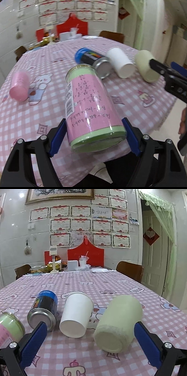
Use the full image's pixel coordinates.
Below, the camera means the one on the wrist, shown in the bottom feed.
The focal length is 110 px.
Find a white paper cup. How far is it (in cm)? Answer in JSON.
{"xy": [76, 314], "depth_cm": 20.2}
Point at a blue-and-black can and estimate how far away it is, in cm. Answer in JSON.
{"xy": [45, 309], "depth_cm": 20.2}
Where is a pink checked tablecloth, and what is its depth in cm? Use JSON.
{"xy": [108, 371], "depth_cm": 13.7}
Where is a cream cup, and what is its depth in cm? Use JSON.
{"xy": [117, 323], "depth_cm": 15.5}
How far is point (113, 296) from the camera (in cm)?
41.2
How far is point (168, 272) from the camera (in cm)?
168.3
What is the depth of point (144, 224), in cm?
182.4
